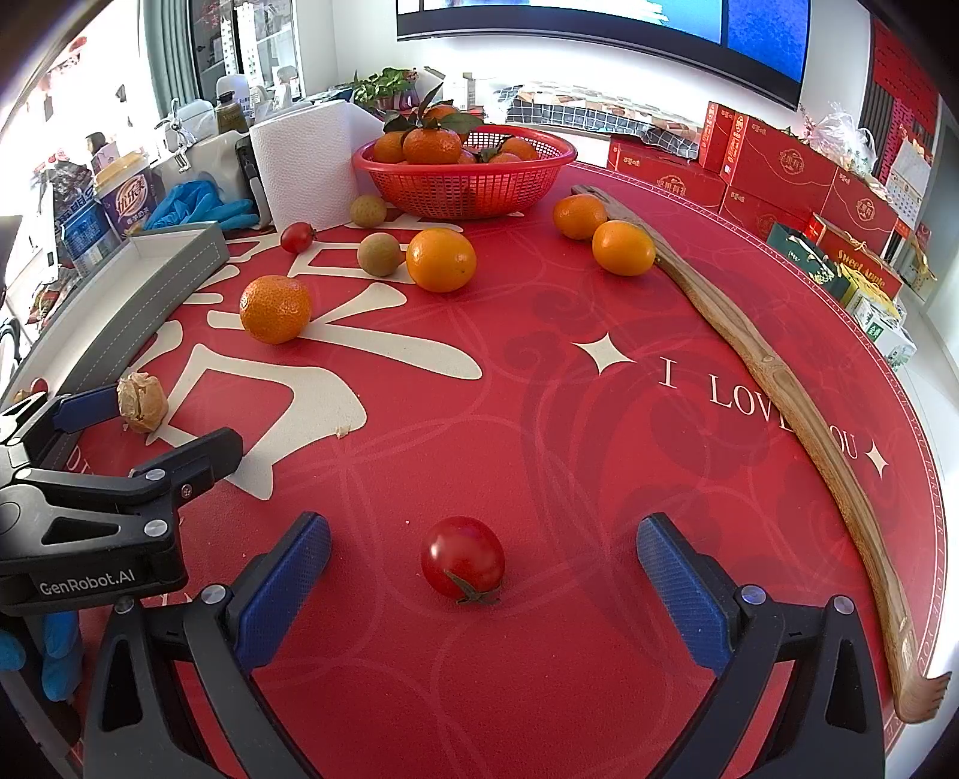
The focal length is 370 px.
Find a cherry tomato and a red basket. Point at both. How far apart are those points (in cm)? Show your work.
Cherry tomato: at (461, 555), depth ≈ 9.4 cm
Red basket: at (424, 190), depth ≈ 20.8 cm
Gap across the image ≈ 18.4 cm
Depth gap = 20.8 − 9.4 = 11.4 cm
Total distance = √(gap across the image² + depth gap²) = √(18.4² + 11.4²) = 21.6 cm
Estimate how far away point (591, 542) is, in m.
0.112
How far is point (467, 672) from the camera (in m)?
0.088
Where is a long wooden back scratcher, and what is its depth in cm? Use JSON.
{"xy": [797, 404], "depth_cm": 13.6}
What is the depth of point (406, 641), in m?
0.093
